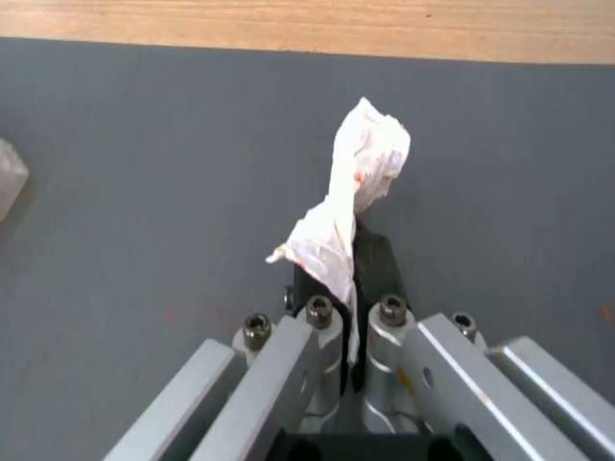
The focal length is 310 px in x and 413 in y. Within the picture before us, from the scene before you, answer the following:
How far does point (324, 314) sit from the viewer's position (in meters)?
0.092

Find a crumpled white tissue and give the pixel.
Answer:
(350, 199)
